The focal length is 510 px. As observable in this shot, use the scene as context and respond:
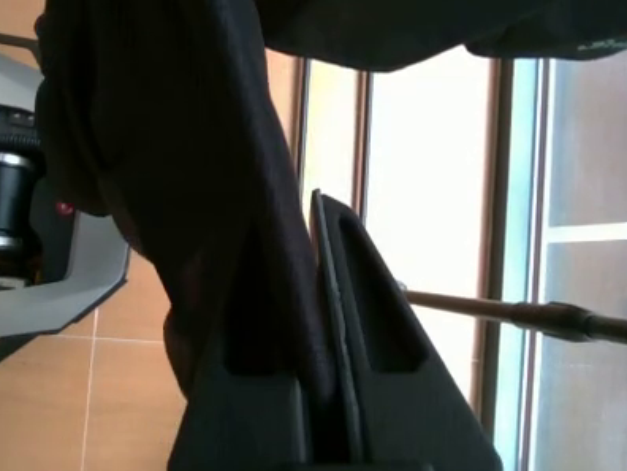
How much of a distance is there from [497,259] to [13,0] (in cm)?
128.0

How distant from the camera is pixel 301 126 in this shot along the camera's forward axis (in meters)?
1.259

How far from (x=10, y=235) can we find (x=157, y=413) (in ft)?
1.675

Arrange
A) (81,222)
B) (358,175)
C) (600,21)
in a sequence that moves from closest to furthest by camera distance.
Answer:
(600,21), (81,222), (358,175)

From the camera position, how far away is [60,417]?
1070mm

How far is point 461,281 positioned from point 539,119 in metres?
0.453

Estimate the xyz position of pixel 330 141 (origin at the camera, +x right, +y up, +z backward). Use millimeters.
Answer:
(34, 229, -1270)

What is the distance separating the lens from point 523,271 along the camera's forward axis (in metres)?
1.319

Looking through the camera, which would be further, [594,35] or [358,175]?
[358,175]

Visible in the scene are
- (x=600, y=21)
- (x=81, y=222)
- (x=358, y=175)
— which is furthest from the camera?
(x=358, y=175)

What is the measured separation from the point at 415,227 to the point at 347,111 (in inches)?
13.16

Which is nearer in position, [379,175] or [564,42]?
[564,42]

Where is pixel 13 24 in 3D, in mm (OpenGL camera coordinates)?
(-663, 466, -1053)

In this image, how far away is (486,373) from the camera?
1316 millimetres

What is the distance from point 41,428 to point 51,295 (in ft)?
1.332

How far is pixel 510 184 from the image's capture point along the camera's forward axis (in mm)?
1314

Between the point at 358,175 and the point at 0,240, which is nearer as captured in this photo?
the point at 0,240

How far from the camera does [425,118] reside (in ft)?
4.392

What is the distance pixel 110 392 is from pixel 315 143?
75.4 cm

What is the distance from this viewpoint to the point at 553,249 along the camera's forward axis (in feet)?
4.570

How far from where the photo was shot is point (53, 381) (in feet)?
3.493

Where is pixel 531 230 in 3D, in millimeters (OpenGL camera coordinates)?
(534, 11, -1332)

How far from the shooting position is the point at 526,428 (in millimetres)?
1314
